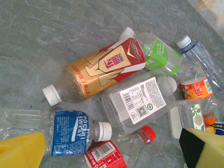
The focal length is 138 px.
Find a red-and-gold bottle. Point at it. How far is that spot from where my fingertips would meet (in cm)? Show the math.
Where the fingertips would meet: pixel (112, 135), depth ≈ 9.4 cm
Red-and-gold bottle: pixel (101, 68), depth ≈ 21.5 cm
Ahead = object depth − fingertip depth = 21.5 − 9.4 = 12.1 cm
Right of the fingertips ≈ -1.5 cm
Down from the fingertips ≈ -6.0 cm
Total distance = √(ahead² + right² + down²) = √(12.1² + (-1.5)² + (-6.0)²) = 13.6 cm
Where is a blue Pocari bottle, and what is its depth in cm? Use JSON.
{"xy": [66, 133], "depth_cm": 18.3}
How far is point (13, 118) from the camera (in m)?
0.213
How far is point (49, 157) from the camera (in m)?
0.222
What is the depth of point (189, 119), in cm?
27.8
